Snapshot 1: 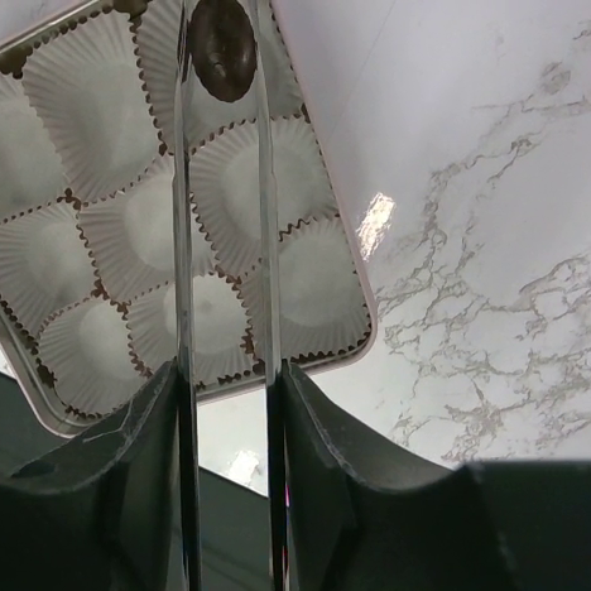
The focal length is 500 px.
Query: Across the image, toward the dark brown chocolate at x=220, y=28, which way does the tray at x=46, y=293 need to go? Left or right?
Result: Right
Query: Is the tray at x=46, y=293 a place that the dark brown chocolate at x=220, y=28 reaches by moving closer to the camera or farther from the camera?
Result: Farther
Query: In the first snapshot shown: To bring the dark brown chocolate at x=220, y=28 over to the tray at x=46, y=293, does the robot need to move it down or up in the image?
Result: Down
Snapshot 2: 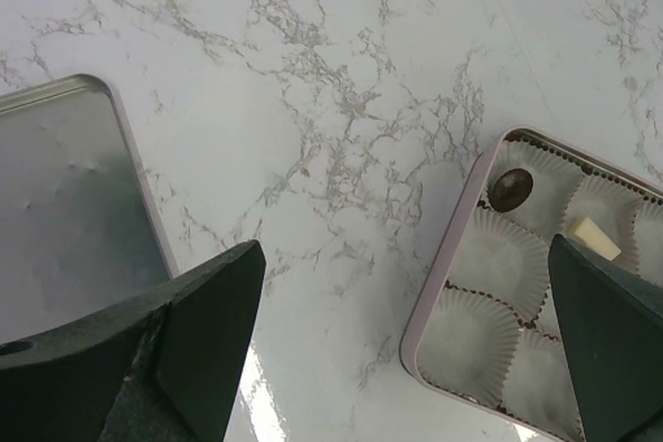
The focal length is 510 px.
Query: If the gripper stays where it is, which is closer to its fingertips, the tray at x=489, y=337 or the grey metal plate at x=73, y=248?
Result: The tray
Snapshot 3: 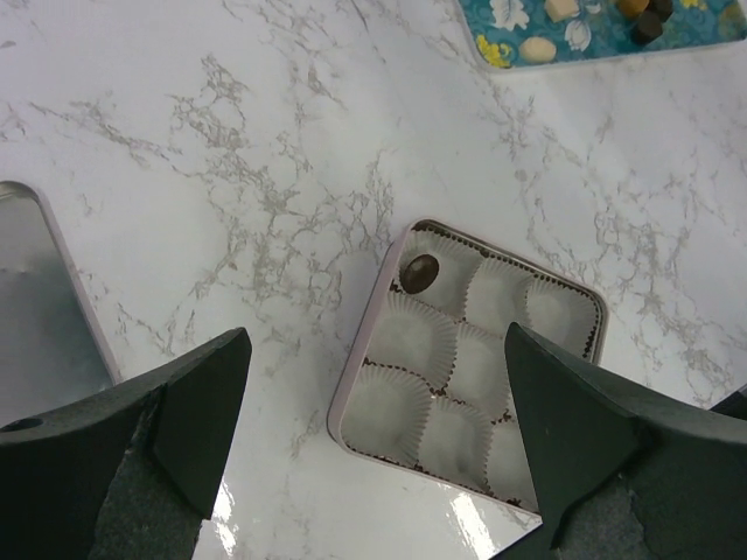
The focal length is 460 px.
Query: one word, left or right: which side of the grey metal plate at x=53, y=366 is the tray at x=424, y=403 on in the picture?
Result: Right
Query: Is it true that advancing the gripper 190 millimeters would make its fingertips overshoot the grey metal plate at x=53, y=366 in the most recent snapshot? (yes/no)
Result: Yes
